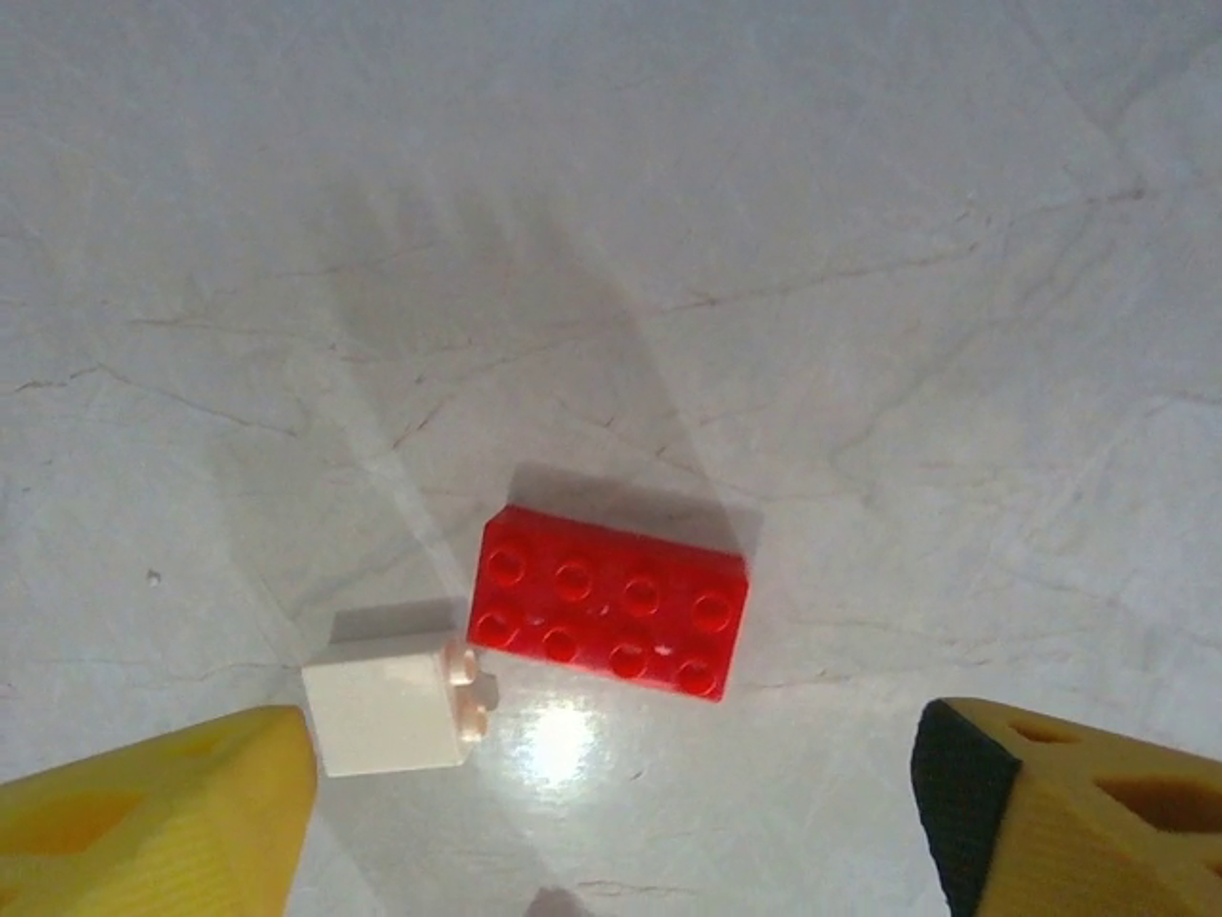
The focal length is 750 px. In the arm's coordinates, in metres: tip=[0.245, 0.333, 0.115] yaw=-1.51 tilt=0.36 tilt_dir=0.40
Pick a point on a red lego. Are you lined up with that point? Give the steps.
Red lego: at (587, 597)
Where the gripper would land: (656, 572)
Gap right in the image ≈ -0.016 m
Gap up in the image ≈ -0.005 m
Image right, in the arm's axes = (cos(yaw), sin(yaw)) = (cos(-1.51), sin(-1.51)) = (0.061, -0.998)
Image up, in the arm's axes = (-sin(yaw), cos(yaw)) = (0.998, 0.061)
Move = gap right × image right + gap up × image up = -0.016 × (0.061, -0.998) + (-0.005) × (0.998, 0.061) = (-0.006, 0.016) m
New position = tip + move = (0.245, 0.333) + (-0.006, 0.016) = (0.239, 0.349) m
Distance to move = √((-0.006)² + 0.016²) = 0.017 m
Lined up (within 0.02 m)? 0.017 < 0.02, so yes
